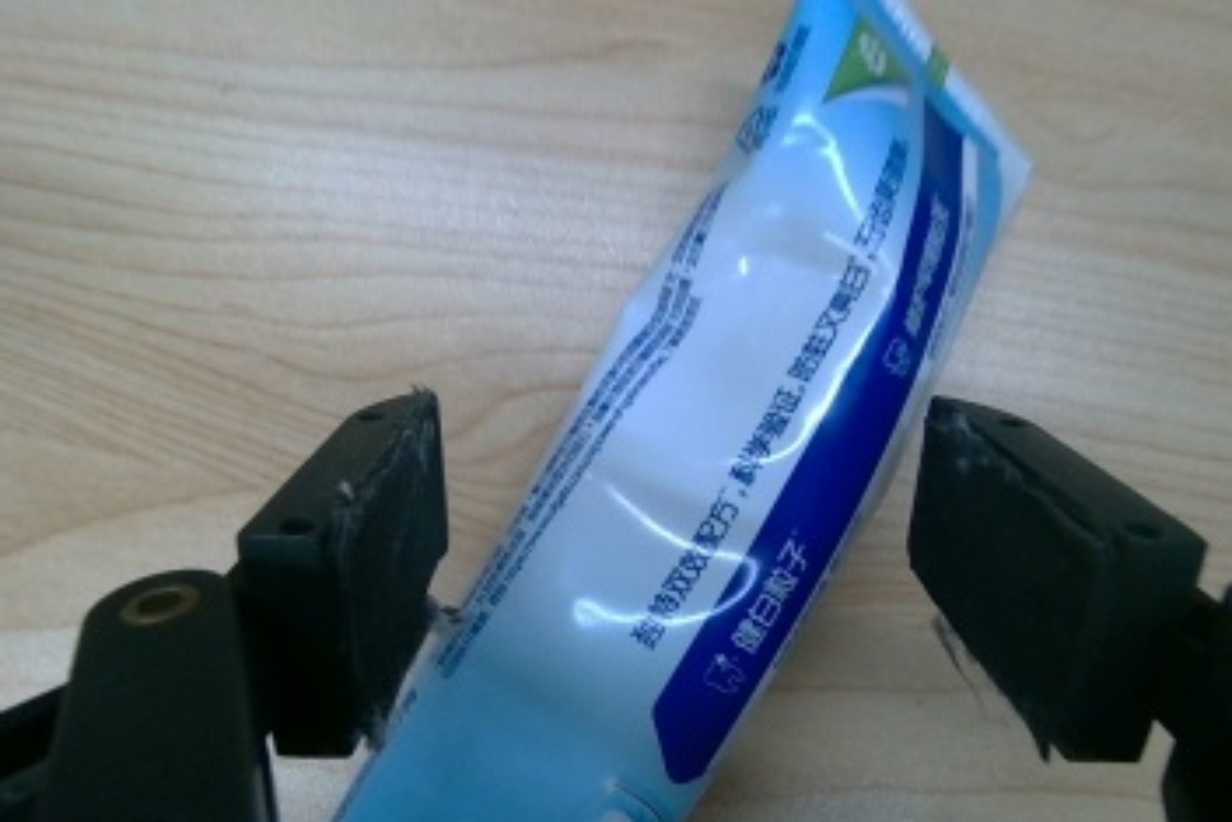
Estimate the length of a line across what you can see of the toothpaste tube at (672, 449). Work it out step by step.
True span ≈ 4.3 cm
Endpoints: (580, 397), (841, 547)
Span in the image = √((841 − 580)² + (547 − 397)²) = 301 px
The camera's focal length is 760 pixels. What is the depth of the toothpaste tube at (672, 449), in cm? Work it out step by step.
Depth = focal length × true span / span in the image = 760 × 4.3 / 301 = 10.9 cm
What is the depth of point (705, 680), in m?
0.094
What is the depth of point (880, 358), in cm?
10.1
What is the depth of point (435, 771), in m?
0.097
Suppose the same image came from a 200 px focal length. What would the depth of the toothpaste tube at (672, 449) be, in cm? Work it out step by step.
Depth = focal length × true span / span in the image = 200 × 4.3 / 301 = 2.9 cm
